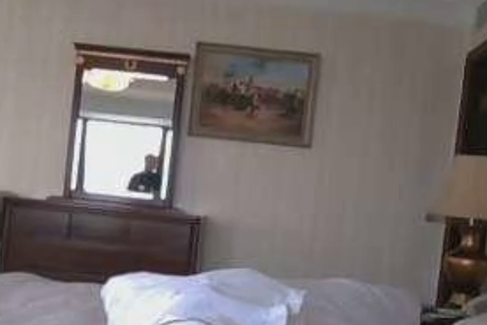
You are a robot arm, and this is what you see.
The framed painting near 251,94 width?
Approximately 0.77 metres.

